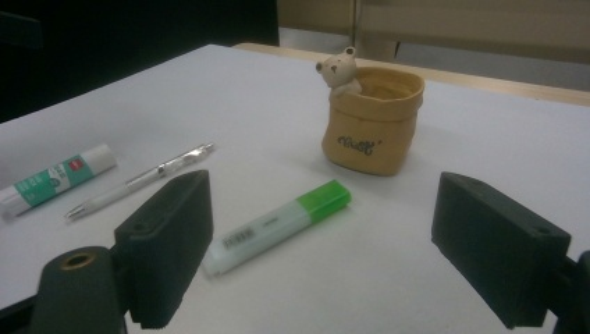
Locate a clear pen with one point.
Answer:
[139,181]

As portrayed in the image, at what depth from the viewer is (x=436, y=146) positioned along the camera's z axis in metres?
0.306

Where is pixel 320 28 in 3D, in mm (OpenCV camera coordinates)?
(157, -816, 1758)

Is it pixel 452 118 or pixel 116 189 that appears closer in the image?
pixel 116 189

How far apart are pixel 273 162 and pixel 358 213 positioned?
105mm

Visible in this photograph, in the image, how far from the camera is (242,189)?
0.277 metres

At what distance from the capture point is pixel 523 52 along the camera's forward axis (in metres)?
1.366

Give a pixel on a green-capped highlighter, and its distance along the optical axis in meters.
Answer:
[277,226], 0.218 meters

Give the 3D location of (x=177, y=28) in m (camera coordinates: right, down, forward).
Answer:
(-0.423, -0.508, 1.092)

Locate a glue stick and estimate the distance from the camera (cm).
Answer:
(56, 178), 28.3 cm

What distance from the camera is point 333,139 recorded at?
0.901ft

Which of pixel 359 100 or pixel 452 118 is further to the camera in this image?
pixel 452 118

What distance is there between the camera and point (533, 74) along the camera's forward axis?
1.827 meters

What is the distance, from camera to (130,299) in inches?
2.54

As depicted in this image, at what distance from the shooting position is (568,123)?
320 mm

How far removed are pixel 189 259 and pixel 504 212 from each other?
0.079 metres

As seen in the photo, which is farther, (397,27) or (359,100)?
(397,27)

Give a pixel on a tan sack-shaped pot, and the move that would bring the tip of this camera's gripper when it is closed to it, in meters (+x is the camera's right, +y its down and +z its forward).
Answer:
[375, 120], offset (0.055, -0.046, 0.127)

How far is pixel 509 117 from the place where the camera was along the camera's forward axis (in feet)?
1.110

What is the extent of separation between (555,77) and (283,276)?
229.9 cm

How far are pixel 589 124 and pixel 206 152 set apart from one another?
404mm
